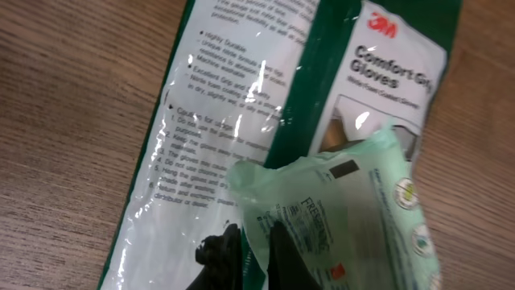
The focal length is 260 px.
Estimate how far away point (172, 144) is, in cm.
11.9
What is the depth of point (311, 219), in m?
0.098
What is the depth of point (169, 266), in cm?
12.1
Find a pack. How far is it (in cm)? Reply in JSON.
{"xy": [288, 68], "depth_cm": 12.4}
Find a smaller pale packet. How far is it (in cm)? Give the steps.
Location: (340, 196)
Edges: (250, 245), (419, 206)
Span in the image = √((419 - 250)² + (245 - 206)²) = 173 px
True span ≈ 6.9 cm
Depth = focal length · true span / span in the image = 260 · 6.9 / 173 = 10.4 cm
